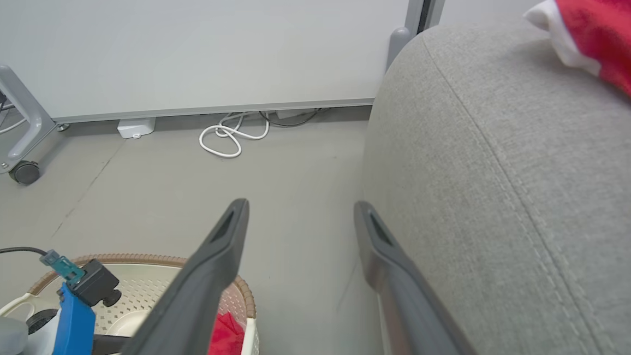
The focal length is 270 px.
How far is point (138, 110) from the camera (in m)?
0.702
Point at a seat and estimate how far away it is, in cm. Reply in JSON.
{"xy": [501, 164], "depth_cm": 14.9}
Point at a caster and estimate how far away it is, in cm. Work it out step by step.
Pixel: (24, 172)
Edge pixels: (16, 181), (37, 162)
Apparent span = √((37 - 16)² + (181 - 162)²) = 28 px
Physical span ≈ 6.5 cm
Distance = focal length · physical span / apparent span = 270 · 6.5 / 28 = 62.7 cm
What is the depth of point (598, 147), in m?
0.128
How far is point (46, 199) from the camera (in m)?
0.622
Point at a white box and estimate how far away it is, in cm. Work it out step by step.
Pixel: (136, 126)
Edge pixels: (118, 129), (154, 127)
Apparent span = √((154 - 118)² + (129 - 127)²) = 36 px
Physical span ≈ 9.8 cm
Distance = focal length · physical span / apparent span = 270 · 9.8 / 36 = 73.5 cm
